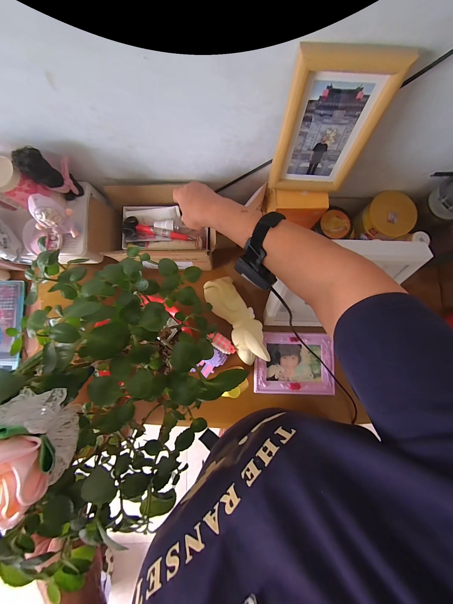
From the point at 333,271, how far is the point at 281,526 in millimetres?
222

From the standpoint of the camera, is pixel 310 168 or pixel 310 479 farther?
pixel 310 168

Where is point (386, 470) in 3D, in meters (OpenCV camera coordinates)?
(0.100, 0.106, 0.142)

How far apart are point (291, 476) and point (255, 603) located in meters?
0.071

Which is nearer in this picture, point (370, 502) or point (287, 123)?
point (370, 502)

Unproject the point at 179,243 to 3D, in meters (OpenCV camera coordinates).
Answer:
(-0.101, -0.127, 0.486)

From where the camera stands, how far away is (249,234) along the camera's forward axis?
311mm

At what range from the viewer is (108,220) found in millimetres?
483

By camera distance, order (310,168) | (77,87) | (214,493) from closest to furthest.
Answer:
(214,493) < (77,87) < (310,168)

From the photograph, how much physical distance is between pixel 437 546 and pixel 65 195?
2.040 feet

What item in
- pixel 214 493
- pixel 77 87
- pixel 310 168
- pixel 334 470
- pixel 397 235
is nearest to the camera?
pixel 334 470

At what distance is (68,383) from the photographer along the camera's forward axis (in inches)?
8.82

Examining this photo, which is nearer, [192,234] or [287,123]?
[287,123]

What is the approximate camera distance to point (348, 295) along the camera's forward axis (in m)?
0.226

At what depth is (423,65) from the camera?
0.258 m

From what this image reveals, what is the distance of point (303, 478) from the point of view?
0.175 metres

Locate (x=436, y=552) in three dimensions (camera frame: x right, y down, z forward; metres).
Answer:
(0.102, 0.121, 0.110)

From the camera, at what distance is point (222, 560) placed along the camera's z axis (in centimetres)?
17.1

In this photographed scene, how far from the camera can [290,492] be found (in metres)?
0.172

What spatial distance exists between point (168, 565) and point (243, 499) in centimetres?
8.5

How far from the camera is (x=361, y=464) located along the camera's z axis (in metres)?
0.157

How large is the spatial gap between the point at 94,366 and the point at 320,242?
0.312m

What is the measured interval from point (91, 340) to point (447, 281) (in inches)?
35.31
